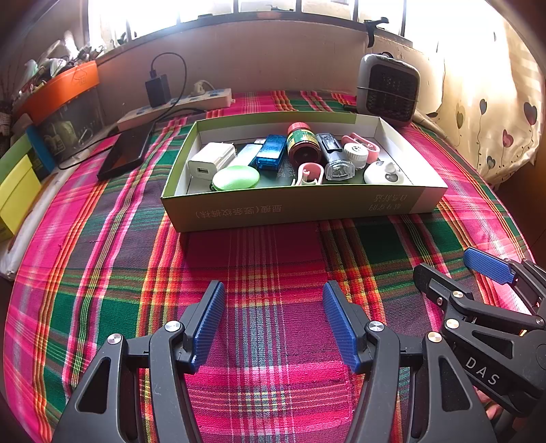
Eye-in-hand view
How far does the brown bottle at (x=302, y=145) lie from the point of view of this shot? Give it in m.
~0.179 metres
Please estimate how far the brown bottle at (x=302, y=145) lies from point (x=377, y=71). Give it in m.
~0.252 metres
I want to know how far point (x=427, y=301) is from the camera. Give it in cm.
~11.5 centimetres
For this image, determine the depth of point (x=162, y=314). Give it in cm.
~11.3 centimetres
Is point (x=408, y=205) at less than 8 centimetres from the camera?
No
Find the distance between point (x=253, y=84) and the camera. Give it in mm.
~412 millimetres
